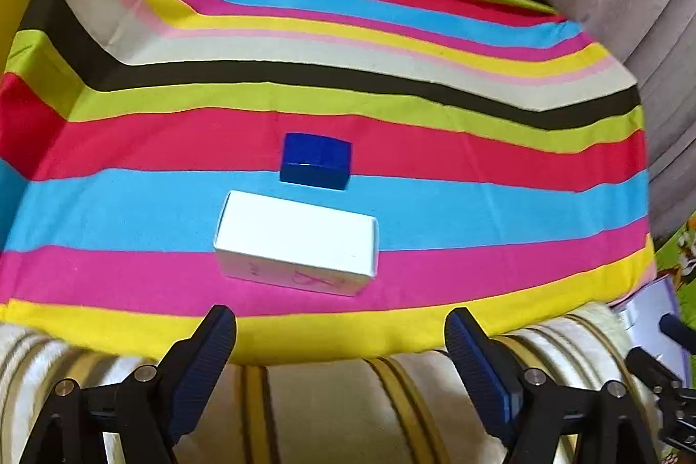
**How does the white box at 295,249 compare with the striped cloth at 396,21 in distance from the camera? Answer farther or closer.**
closer

**Quick check: is the white box at 295,249 narrow enough for fingers that open to 92 mm? True or false?**
true

**Is the small dark blue box at 316,163 too wide for the jaws at an opening of 30 mm? True or false?**
true

**relative to the camera, is the small dark blue box at 316,163 farther or closer than the striped cloth at 396,21?**
closer

